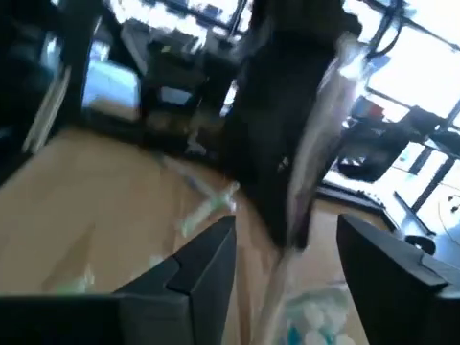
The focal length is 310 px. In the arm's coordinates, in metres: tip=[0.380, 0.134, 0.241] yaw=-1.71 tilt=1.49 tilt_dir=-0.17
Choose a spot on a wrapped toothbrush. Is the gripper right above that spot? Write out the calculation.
Wrapped toothbrush: pixel (328, 144)
Spot straight below the gripper: below the image
Gap right in the image ≈ 0.026 m
Gap up in the image ≈ 0.081 m
Image right, in the arm's axes = (cos(yaw), sin(yaw)) = (cos(-1.71), sin(-1.71)) = (-0.139, -0.990)
Image up, in the arm's axes = (-sin(yaw), cos(yaw)) = (0.990, -0.139)
Move = gap right × image right + gap up × image up = 0.026 × (-0.139, -0.990) + 0.081 × (0.990, -0.139) = (0.077, -0.037) m
Target = tip + move = (0.380, 0.134) + (0.077, -0.037) = (0.457, 0.097) m
Length of the move = √(0.077² + (-0.037)²) = 0.085 m
Lined up (within 0.02 m)? 0.085 ≥ 0.02, so no
